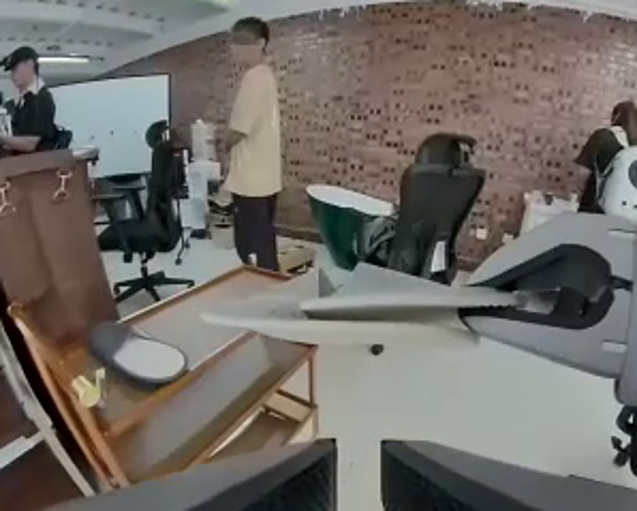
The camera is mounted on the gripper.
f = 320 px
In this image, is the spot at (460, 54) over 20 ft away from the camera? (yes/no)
no
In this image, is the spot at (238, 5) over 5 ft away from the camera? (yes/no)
yes
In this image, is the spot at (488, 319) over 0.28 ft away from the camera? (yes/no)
yes
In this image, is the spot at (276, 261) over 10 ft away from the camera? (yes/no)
no
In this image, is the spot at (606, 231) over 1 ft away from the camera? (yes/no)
no
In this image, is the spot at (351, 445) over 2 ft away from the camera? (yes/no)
yes
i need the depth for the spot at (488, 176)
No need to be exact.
about 9 ft
